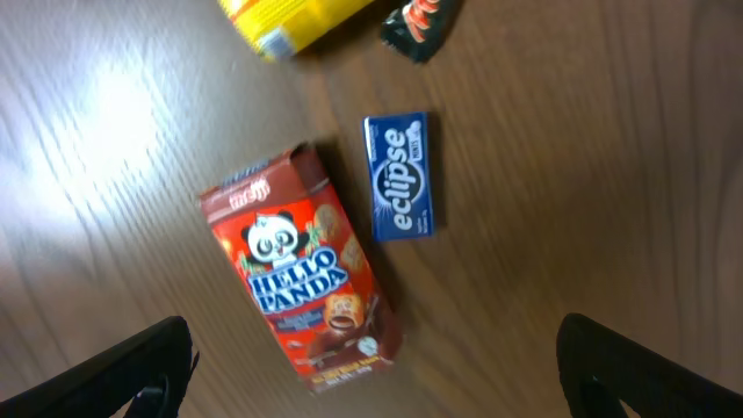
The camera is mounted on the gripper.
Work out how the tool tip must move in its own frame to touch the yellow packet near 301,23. 3.4 centimetres left / 7.7 centimetres up / 13.3 centimetres forward
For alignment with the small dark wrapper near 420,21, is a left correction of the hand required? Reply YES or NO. NO
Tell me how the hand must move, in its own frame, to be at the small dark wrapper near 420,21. 2.9 centimetres right / 7.9 centimetres up / 16.5 centimetres forward
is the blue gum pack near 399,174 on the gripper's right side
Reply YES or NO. YES
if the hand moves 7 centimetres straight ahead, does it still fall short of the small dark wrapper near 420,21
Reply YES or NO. YES
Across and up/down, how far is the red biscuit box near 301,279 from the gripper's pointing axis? 4.0 centimetres left / 5.8 centimetres down
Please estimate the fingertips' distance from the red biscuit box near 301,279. Roughly 13.1 centimetres
